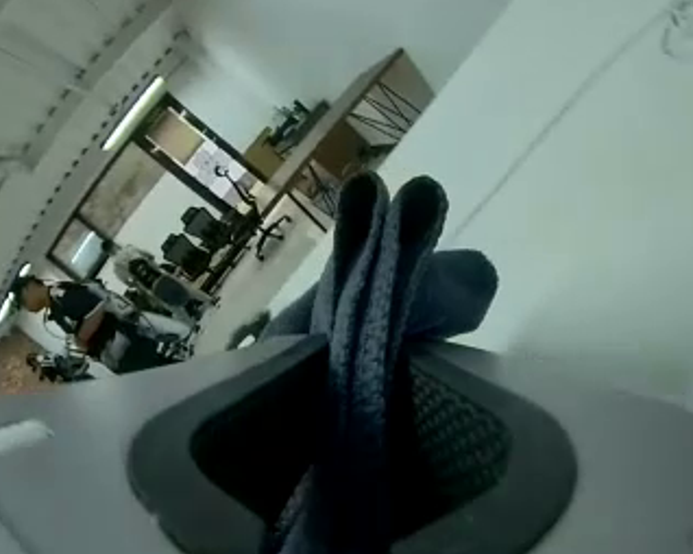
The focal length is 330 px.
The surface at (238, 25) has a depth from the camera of 200.9 cm.
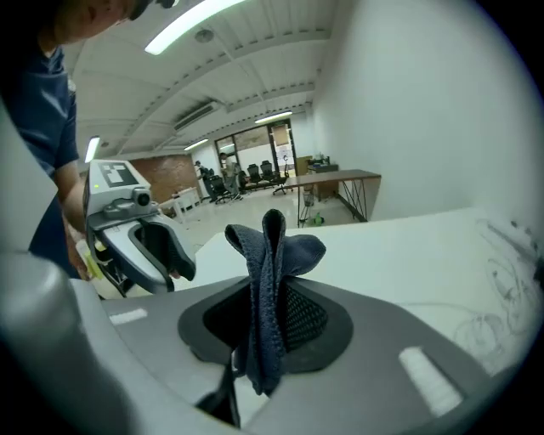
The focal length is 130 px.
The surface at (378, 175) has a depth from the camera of 100.7 cm.
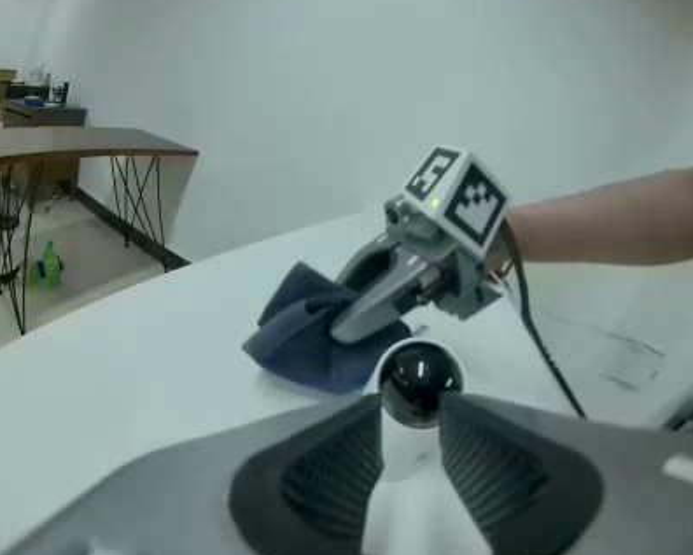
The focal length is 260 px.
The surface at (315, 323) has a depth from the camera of 21.4 cm.
